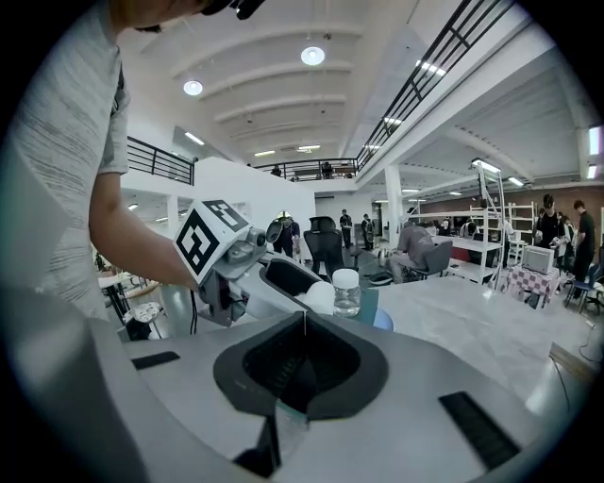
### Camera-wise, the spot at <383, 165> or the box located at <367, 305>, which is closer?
box located at <367, 305>

